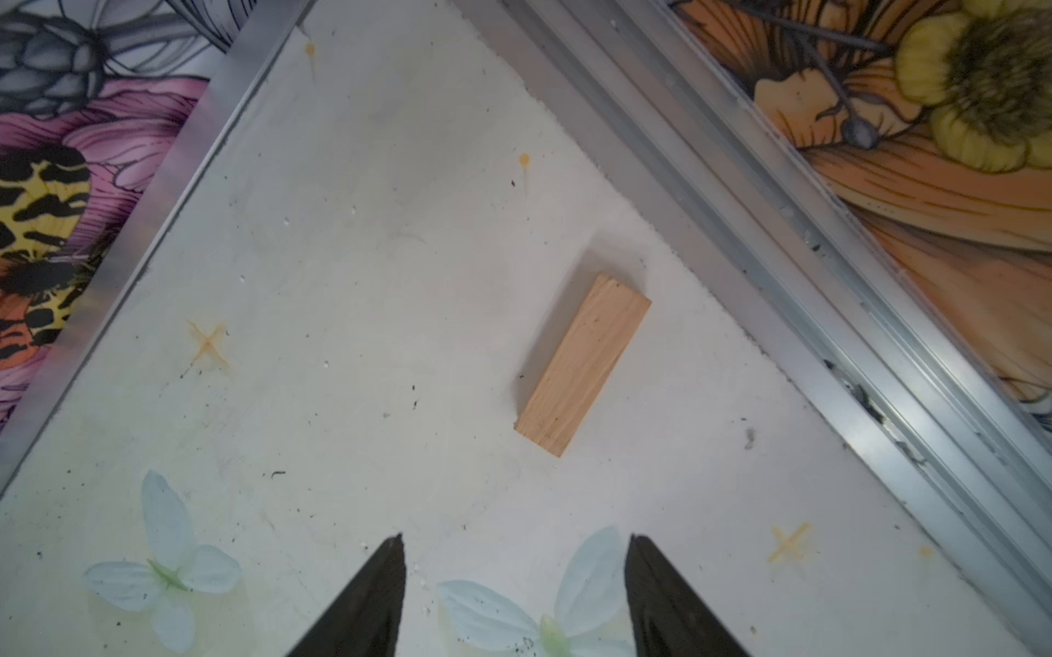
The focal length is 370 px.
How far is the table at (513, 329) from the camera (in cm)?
16.8
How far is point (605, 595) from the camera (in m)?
0.187
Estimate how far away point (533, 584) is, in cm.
19.2
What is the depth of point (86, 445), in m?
0.226
